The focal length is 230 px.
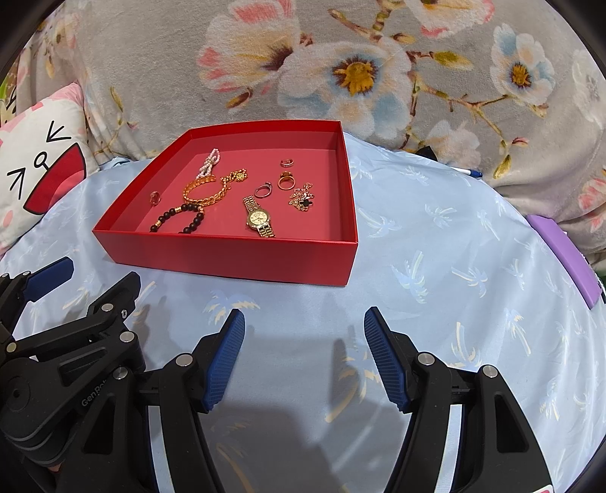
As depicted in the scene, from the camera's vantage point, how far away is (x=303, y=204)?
9.50 inches

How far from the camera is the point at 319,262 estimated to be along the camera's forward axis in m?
0.160

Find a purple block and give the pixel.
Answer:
(564, 258)

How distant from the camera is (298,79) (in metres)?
0.299

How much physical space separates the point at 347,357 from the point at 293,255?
0.077 meters

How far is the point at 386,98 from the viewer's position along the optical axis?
305mm

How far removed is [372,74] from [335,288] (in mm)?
329

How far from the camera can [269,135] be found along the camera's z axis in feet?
1.040

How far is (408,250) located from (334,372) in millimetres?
139

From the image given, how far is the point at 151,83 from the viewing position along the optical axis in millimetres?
282

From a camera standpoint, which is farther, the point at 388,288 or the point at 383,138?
the point at 383,138

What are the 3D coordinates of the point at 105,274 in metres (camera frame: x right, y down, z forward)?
(-0.205, 0.020, 0.177)

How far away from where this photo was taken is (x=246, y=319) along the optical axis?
159mm

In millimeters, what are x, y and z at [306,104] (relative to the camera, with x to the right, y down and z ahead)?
(4, -251, 334)

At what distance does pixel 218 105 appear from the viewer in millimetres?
338

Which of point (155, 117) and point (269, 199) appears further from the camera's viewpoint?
point (155, 117)

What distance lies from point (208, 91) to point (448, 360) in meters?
0.489

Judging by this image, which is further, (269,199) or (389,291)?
(269,199)
